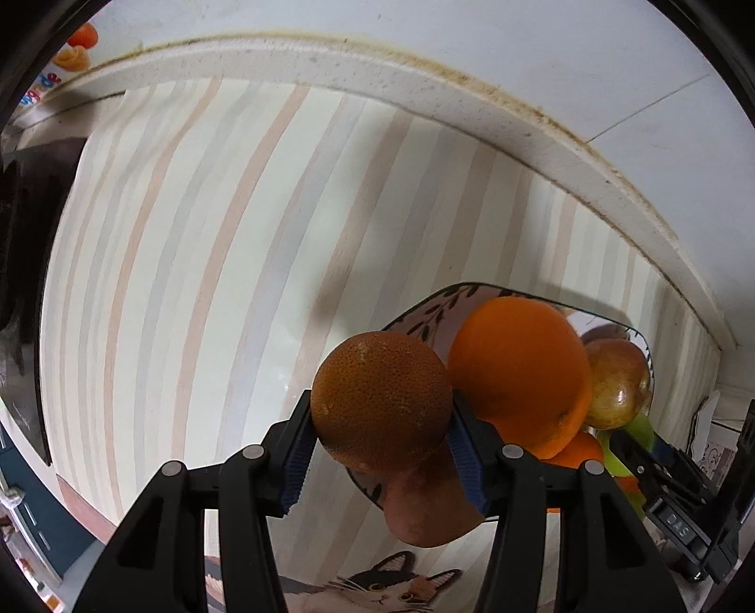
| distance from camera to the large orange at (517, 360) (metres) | 0.112 |
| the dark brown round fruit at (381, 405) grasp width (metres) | 0.048 |
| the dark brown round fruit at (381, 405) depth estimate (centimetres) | 8.6 |
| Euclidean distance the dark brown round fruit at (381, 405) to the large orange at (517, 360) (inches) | 2.5 |
